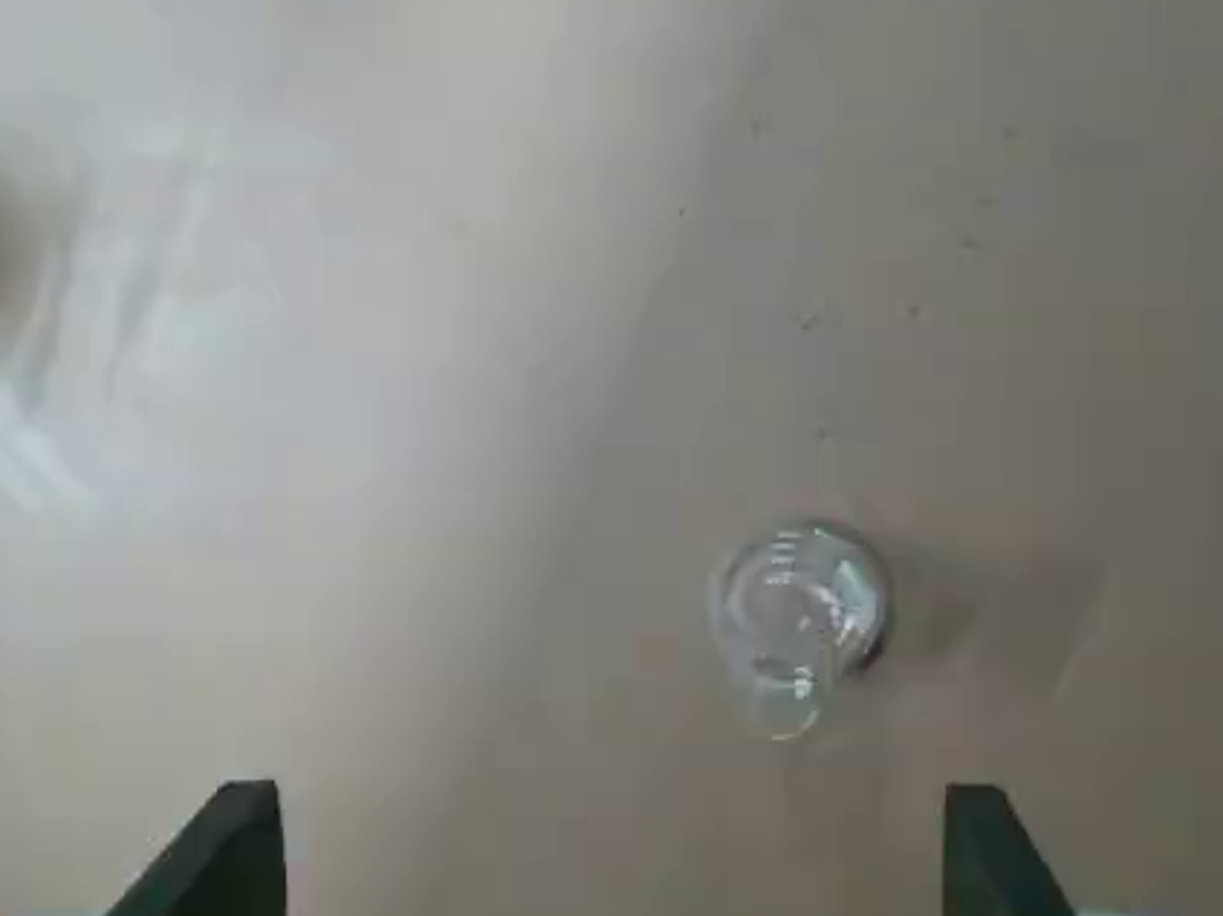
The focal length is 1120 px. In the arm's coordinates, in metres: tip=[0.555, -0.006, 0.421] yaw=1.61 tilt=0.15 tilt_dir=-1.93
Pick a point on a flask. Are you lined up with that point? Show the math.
Flask: at (796, 625)
Where the gripper would land: (782, 461)
Error right in the image ≈ 0.007 m
Error up in the image ≈ -0.085 m
Image right, in the arm's axes = (cos(yaw), sin(yaw)) = (cos(1.61), sin(1.61)) = (-0.039, 0.999)
Image up, in the arm's axes = (-sin(yaw), cos(yaw)) = (-0.999, -0.039)
Move = error right × image right + error up × image up = 0.007 × (-0.039, 0.999) + (-0.085) × (-0.999, -0.039) = (0.085, 0.010) m
Goal = tip + move = (0.555, -0.006) + (0.085, 0.010) = (0.640, 0.004) m
Length of the move = √(0.085² + 0.010²) = 0.086 m
Lined up (within 0.02 m)? 0.086 ≥ 0.02, so no
